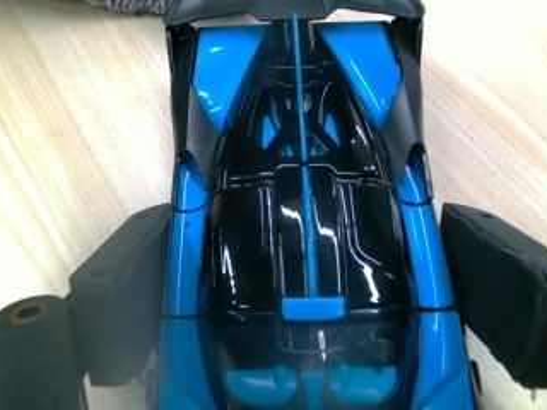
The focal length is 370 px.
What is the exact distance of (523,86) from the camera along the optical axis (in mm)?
127

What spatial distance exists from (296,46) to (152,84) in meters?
0.07

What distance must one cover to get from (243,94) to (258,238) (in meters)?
0.03

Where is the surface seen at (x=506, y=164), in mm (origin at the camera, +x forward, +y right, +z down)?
(116, 73, -13)

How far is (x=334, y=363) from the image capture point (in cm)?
7.0

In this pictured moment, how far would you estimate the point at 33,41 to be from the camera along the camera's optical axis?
0.462 feet

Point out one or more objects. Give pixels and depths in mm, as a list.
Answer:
- car [310,195]: 77 mm

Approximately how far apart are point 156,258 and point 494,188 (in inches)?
3.95

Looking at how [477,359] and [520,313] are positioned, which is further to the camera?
[477,359]

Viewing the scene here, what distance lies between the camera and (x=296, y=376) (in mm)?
69

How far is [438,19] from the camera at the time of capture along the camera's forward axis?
139 mm

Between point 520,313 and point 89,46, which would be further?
point 89,46

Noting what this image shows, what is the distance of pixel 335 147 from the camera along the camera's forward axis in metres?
0.08

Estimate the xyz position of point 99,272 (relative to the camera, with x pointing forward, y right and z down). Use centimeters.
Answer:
(6.2, -2.9, 1.1)

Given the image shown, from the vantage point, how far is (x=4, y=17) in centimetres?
14.6

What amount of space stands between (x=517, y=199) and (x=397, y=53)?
61 mm

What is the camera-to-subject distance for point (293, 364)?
70 millimetres
